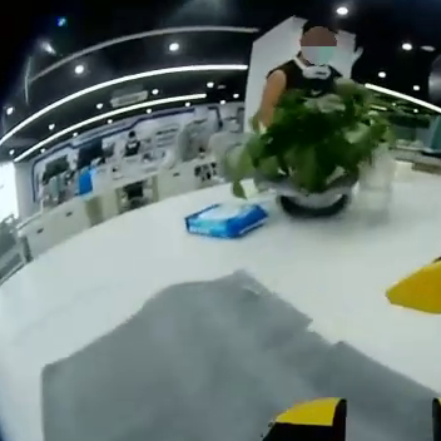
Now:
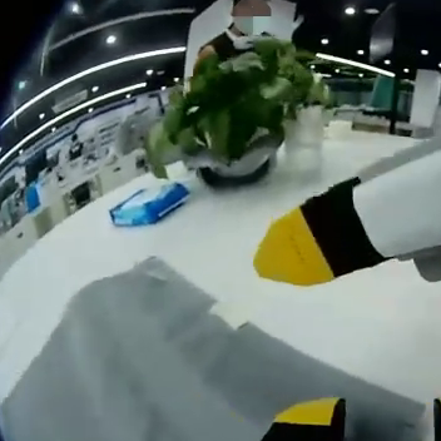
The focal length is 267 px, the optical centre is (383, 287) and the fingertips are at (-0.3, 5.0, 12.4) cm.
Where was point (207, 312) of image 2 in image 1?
[304, 329]
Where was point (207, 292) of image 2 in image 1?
[301, 311]
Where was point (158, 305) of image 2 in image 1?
[254, 316]
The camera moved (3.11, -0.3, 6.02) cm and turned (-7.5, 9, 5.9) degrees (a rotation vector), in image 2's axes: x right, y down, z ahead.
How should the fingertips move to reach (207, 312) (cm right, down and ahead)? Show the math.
Match in image 1: (304, 329)
Lens distortion: too large to triangulate
Depth ≈ 18.8 cm
Right of the camera ≈ -14.9 cm
Down from the camera ≈ 2.1 cm
Offset = (right, down, depth) − fingertips = (-14.9, 2.1, 18.8) − (-0.3, 5.0, 12.4) = (-14.6, -2.9, 6.4) cm
Would the fingertips close on that exact spot? no
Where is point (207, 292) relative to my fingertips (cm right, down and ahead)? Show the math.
Match in image 1: (301, 311)
Lens distortion: too large to triangulate
Depth ≈ 20.7 cm
Right of the camera ≈ -16.3 cm
Down from the camera ≈ 0.5 cm
Offset = (right, down, depth) − fingertips = (-16.3, 0.5, 20.7) − (-0.3, 5.0, 12.4) = (-16.0, -4.5, 8.3) cm
Would the fingertips close on that exact spot? no
